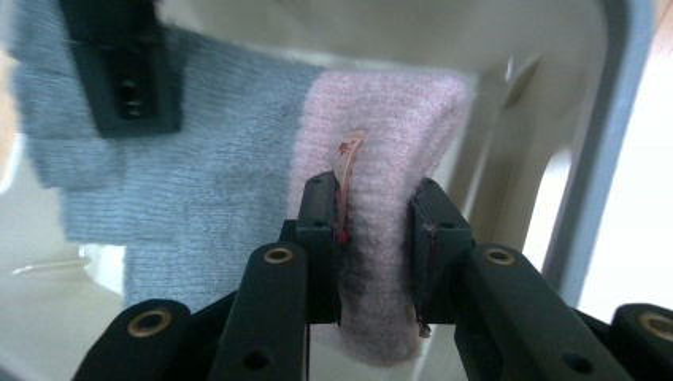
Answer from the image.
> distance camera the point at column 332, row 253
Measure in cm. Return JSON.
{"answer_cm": 7.6}
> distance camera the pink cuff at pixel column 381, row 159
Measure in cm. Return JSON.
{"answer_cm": 9.5}
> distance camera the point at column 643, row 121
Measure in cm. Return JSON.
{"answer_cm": 14.4}
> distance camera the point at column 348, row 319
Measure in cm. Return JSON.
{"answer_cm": 9.4}
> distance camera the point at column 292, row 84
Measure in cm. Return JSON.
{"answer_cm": 14.1}
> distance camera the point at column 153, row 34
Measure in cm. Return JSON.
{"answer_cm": 9.1}
